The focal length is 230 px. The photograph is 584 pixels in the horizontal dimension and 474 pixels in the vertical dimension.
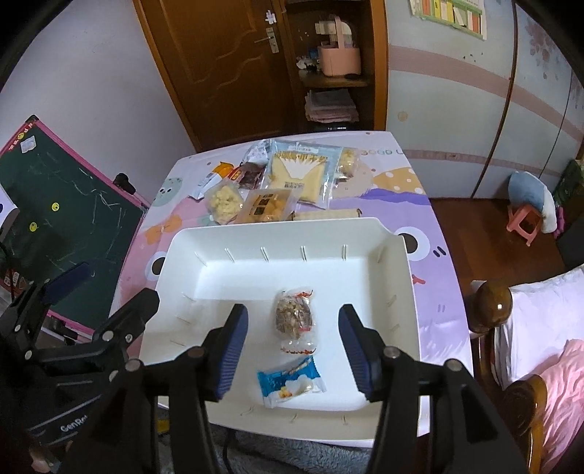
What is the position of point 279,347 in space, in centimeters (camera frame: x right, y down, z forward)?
(-1.7, 12.8, 27.8)

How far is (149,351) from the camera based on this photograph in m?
0.22

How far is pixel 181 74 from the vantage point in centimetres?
103.2

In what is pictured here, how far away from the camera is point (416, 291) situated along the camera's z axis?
28.5cm

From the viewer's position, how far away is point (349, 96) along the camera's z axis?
1.07 meters

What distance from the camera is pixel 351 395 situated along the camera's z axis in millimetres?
227

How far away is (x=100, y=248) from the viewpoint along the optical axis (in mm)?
521

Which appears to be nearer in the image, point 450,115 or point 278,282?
point 278,282

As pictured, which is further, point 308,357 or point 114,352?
point 308,357

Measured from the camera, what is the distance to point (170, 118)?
3.961 feet

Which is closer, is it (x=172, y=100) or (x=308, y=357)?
(x=308, y=357)

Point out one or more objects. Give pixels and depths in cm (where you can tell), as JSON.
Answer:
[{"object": "pink stool", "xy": [526, 222]}, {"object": "wooden bedpost", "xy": [489, 303]}, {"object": "blue packet", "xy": [290, 381], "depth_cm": 23.0}, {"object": "white tray", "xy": [274, 224], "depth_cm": 28.5}, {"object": "large yellow pack", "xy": [299, 171], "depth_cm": 40.1}]

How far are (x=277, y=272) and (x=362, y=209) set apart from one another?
0.616 ft

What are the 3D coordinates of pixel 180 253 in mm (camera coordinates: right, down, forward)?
(-170, 3, 311)

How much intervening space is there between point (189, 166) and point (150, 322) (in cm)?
50.0

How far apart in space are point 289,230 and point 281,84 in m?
1.41

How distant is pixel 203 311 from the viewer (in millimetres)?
323

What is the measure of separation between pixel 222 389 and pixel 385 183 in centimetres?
44.4
